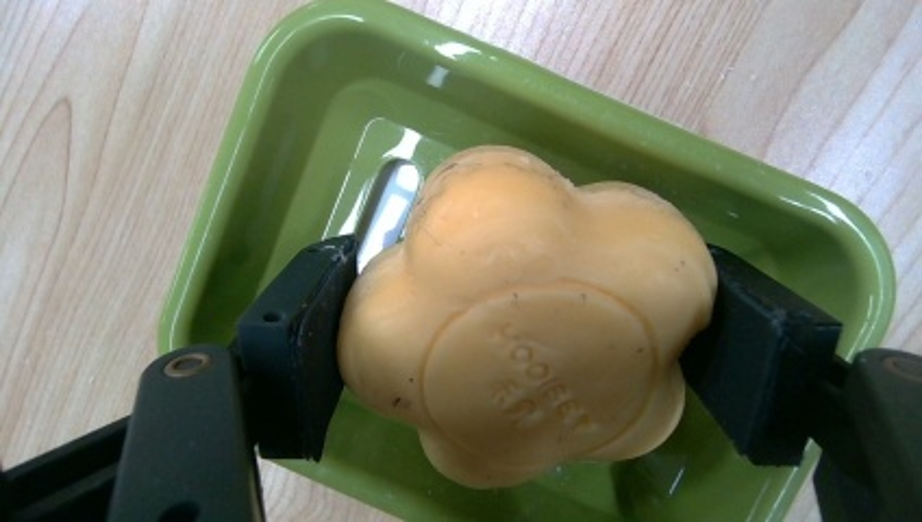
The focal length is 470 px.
<question>Am I right that the orange flower-shaped soap bar at (522, 318) is wider than 0.03 m?
A) Yes
B) No</question>
<answer>A</answer>
<question>Find the depth of the orange flower-shaped soap bar at (522, 318).
A) 0.017 m
B) 0.009 m
C) 0.060 m
D) 0.032 m</question>
<answer>C</answer>
<question>Distance of the green soap dish at (375, 88) from the lens?
A) 0.033 m
B) 0.103 m
C) 0.059 m</question>
<answer>B</answer>
<question>What is the Euclidean distance between the green soap dish at (375, 88) and the orange flower-shaped soap bar at (522, 318)?
A) 0.039 m
B) 0.068 m</question>
<answer>B</answer>
